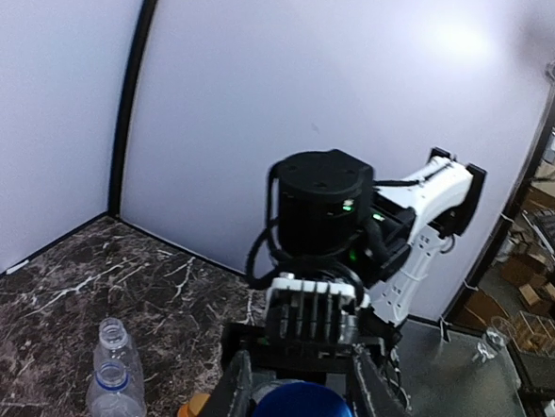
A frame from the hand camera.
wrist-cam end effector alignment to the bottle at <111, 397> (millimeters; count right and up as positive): (-165, -168)
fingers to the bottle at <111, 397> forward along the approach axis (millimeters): 60
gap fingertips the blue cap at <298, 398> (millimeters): 16
